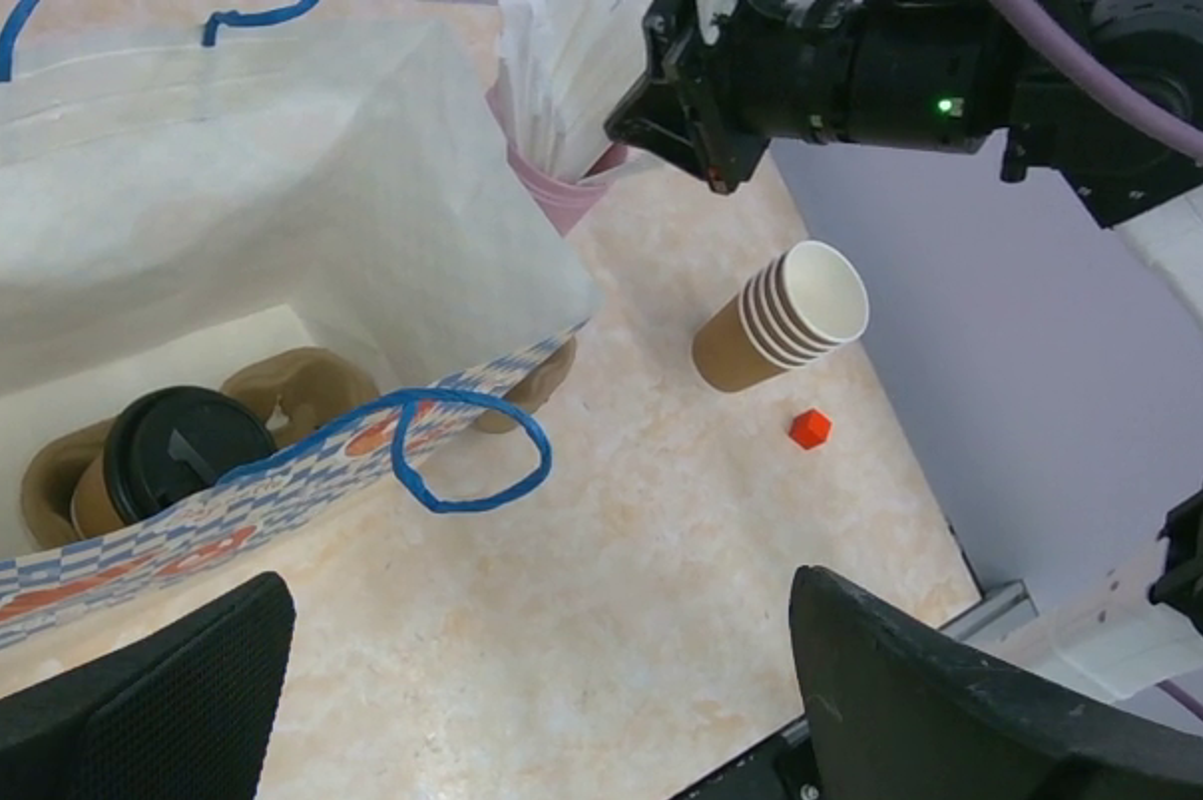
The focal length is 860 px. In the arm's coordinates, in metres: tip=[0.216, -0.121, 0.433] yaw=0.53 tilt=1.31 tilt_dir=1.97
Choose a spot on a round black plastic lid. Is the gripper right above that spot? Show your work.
Round black plastic lid: at (182, 436)
Where the gripper would land: (209, 769)
Error right in the picture: about -0.052 m
Error up in the picture: about 0.141 m
Picture right, in the arm's axes = (cos(yaw), sin(yaw)) = (cos(0.53), sin(0.53)) = (0.863, 0.506)
Picture up, in the arm's axes = (-sin(yaw), cos(yaw)) = (-0.506, 0.863)
Move = error right * picture right + error up * picture up = -0.052 * (0.863, 0.506) + 0.141 * (-0.506, 0.863) = (-0.116, 0.095) m
Goal = tip + move = (0.216, -0.121) + (-0.116, 0.095) = (0.100, -0.026) m
Length of the move = sqrt((-0.116)^2 + 0.095^2) = 0.150 m
Lined up (within 0.02 m)? 0.150 >= 0.02, so no
